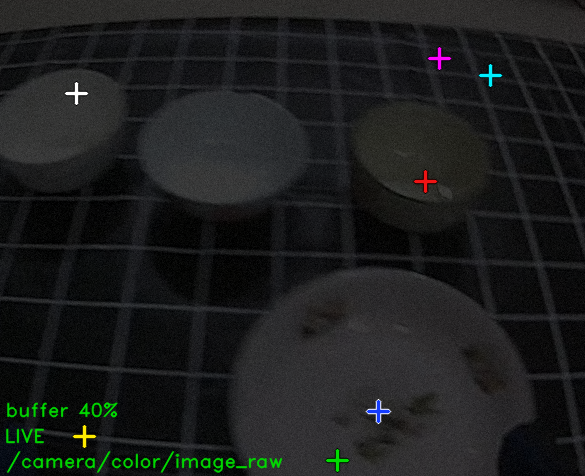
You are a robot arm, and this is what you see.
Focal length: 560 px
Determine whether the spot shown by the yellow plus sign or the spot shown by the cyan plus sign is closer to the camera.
The spot shown by the yellow plus sign.
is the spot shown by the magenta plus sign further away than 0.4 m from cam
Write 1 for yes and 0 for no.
1
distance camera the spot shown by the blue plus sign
Approx. 0.323 m.
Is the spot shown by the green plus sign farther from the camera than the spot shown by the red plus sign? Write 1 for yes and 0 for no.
0
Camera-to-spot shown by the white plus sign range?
Approx. 0.430 m.
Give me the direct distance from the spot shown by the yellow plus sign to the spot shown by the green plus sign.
Approx. 0.153 m.
